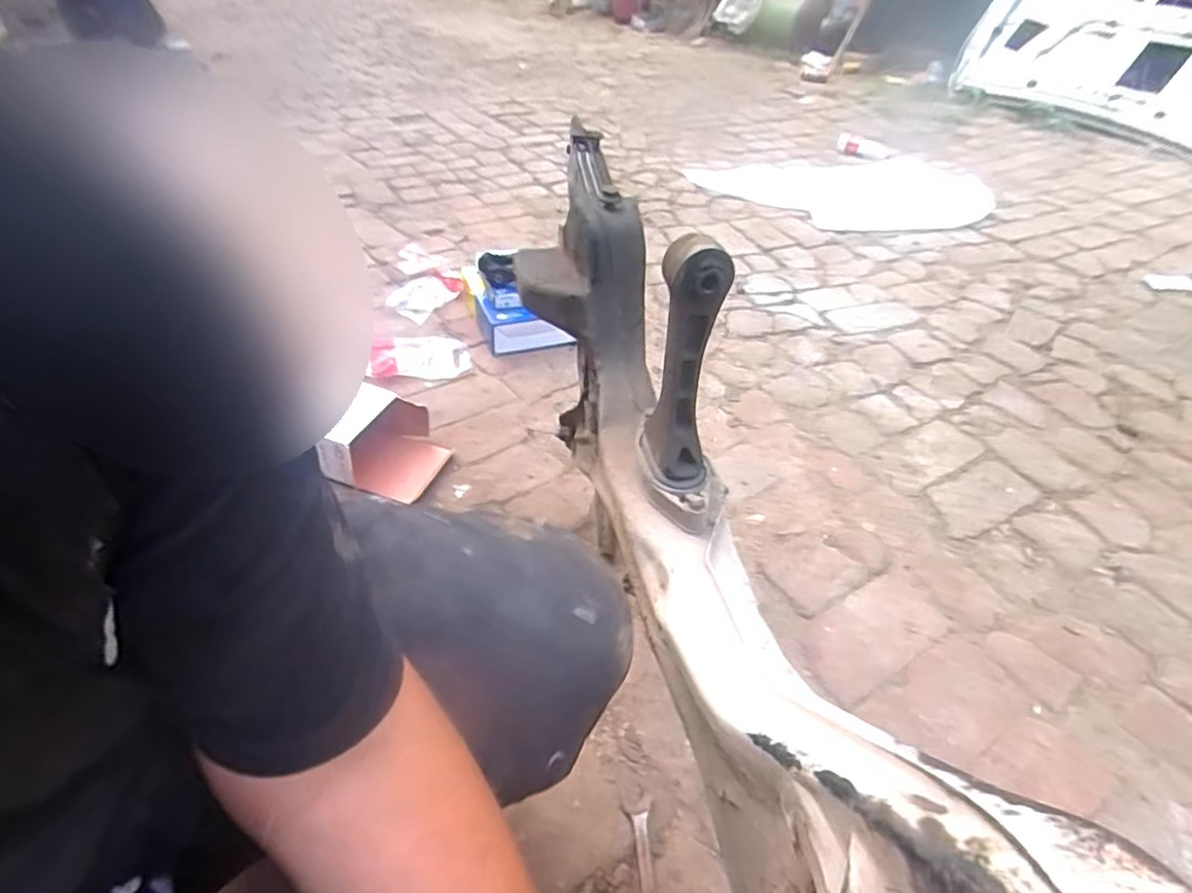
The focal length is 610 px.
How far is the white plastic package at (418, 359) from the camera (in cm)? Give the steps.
Edge pixels: (369, 358), (471, 358)
True size ≈ 22.2 cm
Apparent size = 471 − 369 = 102 px
Distance = focal length × true size ÷ apparent size = 610 × 22.2 ÷ 102 = 132.8 cm
